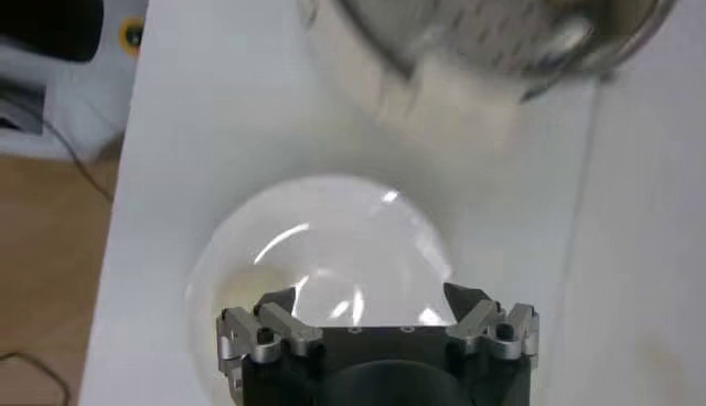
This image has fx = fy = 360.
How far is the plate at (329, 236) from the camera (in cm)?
40.1
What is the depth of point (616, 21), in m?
0.32
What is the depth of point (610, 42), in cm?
31.1
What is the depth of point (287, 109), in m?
0.41
